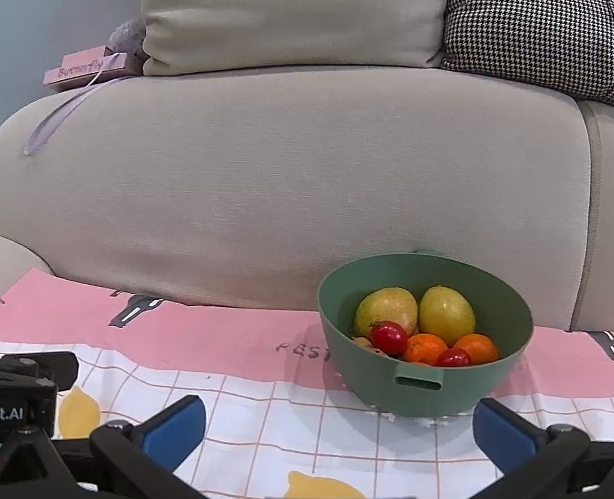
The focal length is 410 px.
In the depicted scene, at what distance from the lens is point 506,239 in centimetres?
42.7

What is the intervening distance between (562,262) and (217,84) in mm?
478

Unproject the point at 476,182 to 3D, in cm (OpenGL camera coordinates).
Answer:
(18.9, 7.9, -43.7)

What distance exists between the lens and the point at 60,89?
60.4 centimetres

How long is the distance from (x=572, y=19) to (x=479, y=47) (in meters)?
0.140

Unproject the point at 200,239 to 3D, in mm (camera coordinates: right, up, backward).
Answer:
(-132, 14, -503)

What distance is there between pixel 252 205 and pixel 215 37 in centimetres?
23.9

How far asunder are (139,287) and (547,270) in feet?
1.724

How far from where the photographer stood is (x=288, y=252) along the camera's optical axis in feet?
1.594

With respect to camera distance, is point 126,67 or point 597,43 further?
point 126,67

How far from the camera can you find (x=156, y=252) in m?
0.519

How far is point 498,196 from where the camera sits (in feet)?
1.409

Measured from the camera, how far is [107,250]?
1.751 ft

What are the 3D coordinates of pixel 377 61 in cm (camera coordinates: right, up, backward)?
(8.2, 24.0, -47.9)

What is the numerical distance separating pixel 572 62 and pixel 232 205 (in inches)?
18.25

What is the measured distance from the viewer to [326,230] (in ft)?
1.541

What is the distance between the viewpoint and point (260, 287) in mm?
503

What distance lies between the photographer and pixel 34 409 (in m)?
0.151

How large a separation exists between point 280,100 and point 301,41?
84 millimetres
